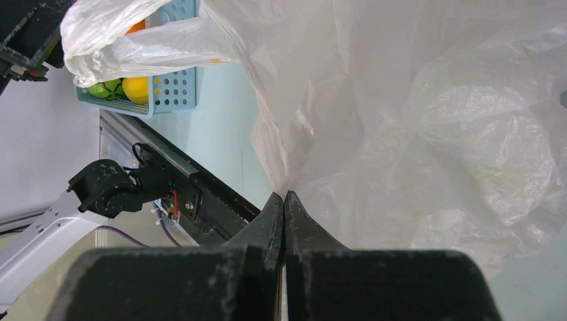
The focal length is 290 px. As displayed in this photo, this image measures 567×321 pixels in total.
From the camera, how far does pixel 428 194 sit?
0.275m

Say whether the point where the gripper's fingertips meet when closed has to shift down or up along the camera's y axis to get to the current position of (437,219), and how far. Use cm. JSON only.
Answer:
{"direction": "down", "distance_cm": 3.8}

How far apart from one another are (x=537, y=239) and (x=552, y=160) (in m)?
0.066

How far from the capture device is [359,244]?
1.012ft

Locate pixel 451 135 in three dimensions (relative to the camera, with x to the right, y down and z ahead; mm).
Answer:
(147, -23, 254)

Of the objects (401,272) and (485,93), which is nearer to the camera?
(401,272)

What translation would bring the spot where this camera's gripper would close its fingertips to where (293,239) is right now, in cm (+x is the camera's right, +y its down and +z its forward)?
(0.3, 0.5, -6.7)

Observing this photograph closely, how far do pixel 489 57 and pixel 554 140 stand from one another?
8.0 centimetres

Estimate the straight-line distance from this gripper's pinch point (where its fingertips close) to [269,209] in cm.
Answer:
4.0

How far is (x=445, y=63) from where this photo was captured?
0.812 feet

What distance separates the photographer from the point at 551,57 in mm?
210

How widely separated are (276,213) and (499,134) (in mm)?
223

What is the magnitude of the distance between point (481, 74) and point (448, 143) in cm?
6.1

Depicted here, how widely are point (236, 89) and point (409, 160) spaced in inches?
10.01

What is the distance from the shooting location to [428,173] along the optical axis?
0.273 metres

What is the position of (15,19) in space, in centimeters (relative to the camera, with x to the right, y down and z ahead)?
(-23.7, -12.5, 25.1)

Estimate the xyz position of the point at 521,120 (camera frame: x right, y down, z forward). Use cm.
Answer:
(18.6, -3.3, 22.5)

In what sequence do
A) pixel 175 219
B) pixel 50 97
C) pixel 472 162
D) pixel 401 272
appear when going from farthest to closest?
pixel 50 97 > pixel 175 219 > pixel 472 162 > pixel 401 272

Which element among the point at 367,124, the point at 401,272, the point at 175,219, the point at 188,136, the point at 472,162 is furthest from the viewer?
the point at 175,219

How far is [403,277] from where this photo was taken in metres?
0.032

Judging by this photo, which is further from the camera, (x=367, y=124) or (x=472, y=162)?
(x=367, y=124)

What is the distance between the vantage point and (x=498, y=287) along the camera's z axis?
0.256 m

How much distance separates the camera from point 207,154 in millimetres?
477

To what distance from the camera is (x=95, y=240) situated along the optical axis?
2.470 ft

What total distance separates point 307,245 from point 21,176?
32.40 inches

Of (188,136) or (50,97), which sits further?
(50,97)

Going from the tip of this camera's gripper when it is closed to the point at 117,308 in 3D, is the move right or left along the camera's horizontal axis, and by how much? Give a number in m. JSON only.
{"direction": "left", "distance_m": 0.017}
